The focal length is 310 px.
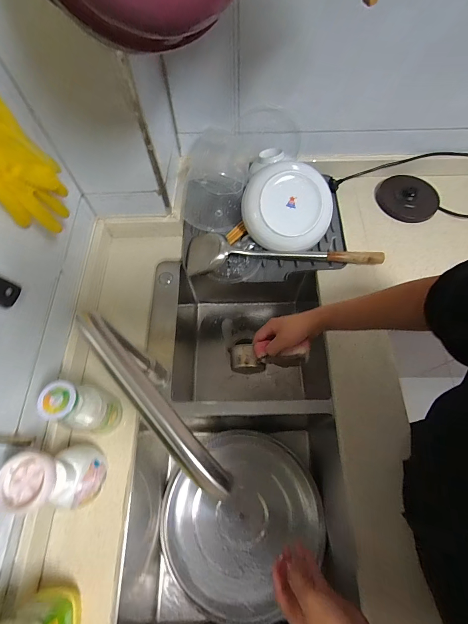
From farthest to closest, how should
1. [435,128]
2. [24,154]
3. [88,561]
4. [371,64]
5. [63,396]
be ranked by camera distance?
1. [435,128]
2. [371,64]
3. [88,561]
4. [63,396]
5. [24,154]

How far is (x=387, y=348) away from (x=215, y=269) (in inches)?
14.69

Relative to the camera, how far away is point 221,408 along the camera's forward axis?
564mm

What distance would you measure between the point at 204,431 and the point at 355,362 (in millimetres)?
388

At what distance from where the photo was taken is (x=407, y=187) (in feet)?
2.43

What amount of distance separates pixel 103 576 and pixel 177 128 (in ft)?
2.74

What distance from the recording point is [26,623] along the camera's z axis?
1.125 feet

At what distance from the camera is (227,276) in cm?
66.2

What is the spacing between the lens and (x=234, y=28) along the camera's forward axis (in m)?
0.50

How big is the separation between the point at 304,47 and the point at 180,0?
394 mm

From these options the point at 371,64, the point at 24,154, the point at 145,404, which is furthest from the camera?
the point at 371,64

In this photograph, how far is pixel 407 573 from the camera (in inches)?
16.61

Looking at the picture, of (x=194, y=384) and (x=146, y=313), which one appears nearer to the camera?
(x=146, y=313)

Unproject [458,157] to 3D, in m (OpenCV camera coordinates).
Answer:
(0.544, -0.374, 0.747)

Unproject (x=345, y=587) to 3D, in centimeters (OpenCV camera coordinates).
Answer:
(19.0, 46.9, 52.4)

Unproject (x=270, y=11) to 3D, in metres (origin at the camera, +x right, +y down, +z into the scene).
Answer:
(0.055, -0.458, 0.470)

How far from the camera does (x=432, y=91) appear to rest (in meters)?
0.62

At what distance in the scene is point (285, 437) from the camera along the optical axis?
70.2 centimetres

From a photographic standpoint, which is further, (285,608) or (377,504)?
(377,504)

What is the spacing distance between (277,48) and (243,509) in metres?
0.89

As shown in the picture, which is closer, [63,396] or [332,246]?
[63,396]

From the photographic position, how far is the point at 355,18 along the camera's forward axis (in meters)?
0.49

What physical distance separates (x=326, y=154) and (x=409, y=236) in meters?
0.28
